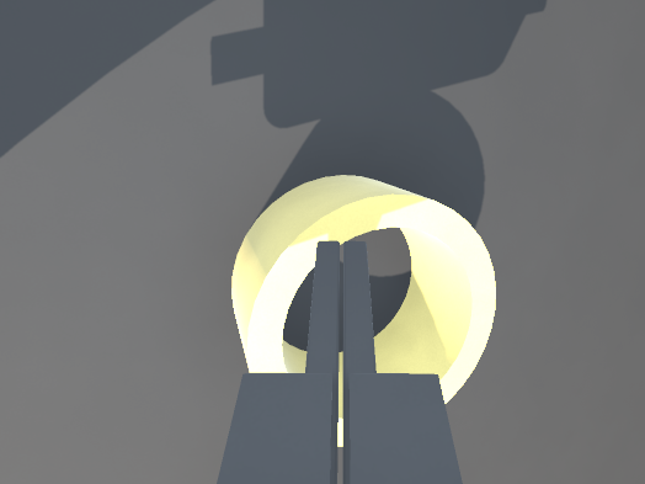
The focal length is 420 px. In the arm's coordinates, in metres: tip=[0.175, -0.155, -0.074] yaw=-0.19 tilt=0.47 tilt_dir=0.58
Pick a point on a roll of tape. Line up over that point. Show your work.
Roll of tape: at (432, 302)
Going straight down, the gripper lands at: (323, 254)
Error right in the picture ≈ 0.061 m
Error up in the picture ≈ -0.038 m
Picture right, in the arm's axes = (cos(yaw), sin(yaw)) = (cos(-0.19), sin(-0.19)) = (0.982, -0.189)
Picture up, in the arm's axes = (-sin(yaw), cos(yaw)) = (0.189, 0.982)
Move = error right × picture right + error up × picture up = 0.061 × (0.982, -0.189) + (-0.038) × (0.189, 0.982) = (0.053, -0.049) m
New position = tip + move = (0.175, -0.155) + (0.053, -0.049) = (0.228, -0.204) m
Length of the move = √(0.053² + (-0.049)²) = 0.072 m
Lined up before moving (within 0.02 m)? 0.072 ≥ 0.02, so no
